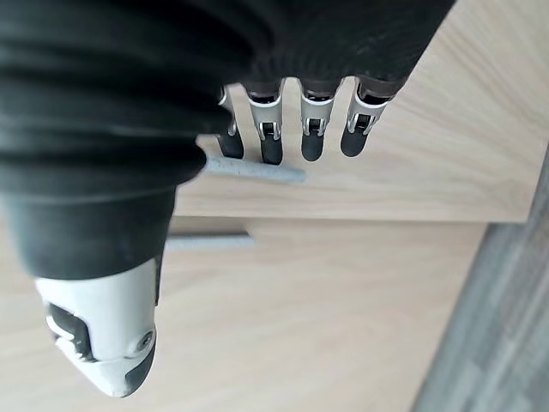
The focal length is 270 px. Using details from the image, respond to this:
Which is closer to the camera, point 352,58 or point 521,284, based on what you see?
point 352,58

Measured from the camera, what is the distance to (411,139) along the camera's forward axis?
0.348 metres

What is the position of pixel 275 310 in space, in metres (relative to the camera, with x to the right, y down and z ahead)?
(0.021, 0.126, 0.376)

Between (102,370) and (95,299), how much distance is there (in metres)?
0.029

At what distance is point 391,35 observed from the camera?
0.069m

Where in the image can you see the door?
(411, 172)

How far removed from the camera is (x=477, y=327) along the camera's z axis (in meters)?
0.621

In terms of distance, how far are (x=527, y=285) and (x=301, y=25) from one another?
754 mm

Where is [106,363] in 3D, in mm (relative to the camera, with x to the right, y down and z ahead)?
(-43, 41, 76)

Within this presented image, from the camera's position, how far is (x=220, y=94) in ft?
0.198

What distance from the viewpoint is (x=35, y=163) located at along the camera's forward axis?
1.81 inches

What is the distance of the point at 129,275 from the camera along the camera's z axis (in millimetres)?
66

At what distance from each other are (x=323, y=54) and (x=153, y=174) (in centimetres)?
5.4

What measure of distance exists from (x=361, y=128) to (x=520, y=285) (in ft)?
2.161

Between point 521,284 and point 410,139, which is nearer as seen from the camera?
point 410,139

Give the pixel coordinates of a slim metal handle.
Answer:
(257, 173)

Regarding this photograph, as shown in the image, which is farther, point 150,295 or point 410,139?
point 410,139

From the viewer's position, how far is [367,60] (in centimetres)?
7.7

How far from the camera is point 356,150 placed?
179mm
